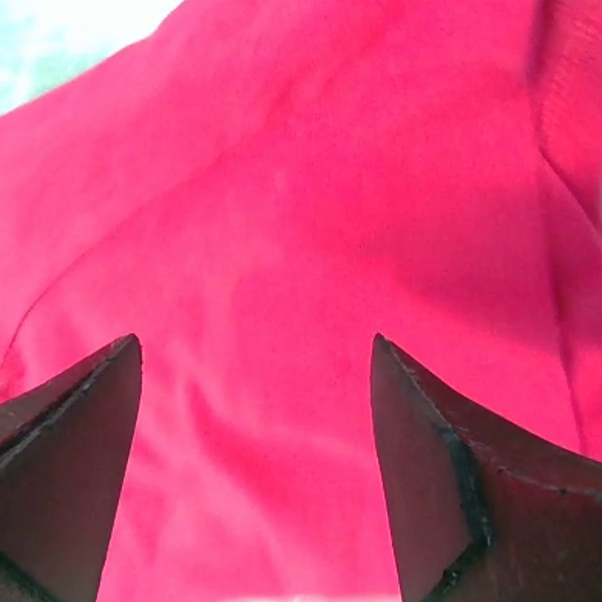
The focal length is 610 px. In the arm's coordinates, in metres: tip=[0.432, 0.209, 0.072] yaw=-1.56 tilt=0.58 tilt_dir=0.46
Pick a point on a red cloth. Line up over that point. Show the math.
Red cloth: at (352, 147)
Spot straight below the gripper: (307, 273)
Offset right in the picture ≈ 0.013 m
Offset up in the picture ≈ 0.042 m
Picture right, in the arm's axes = (cos(yaw), sin(yaw)) = (cos(-1.56), sin(-1.56)) = (0.011, -1.000)
Picture up, in the arm's axes = (-sin(yaw), cos(yaw)) = (1.000, 0.011)
Move = offset right · picture right + offset up · picture up = 0.013 · (0.011, -1.000) + 0.042 · (1.000, 0.011) = (0.042, -0.013) m
Goal = tip + move = (0.432, 0.209) + (0.042, -0.013) = (0.474, 0.196) m
Length of the move = √(0.042² + (-0.013)²) = 0.044 m
Lined up to begin with (within 0.02 m)? 0.044 ≥ 0.02, so no
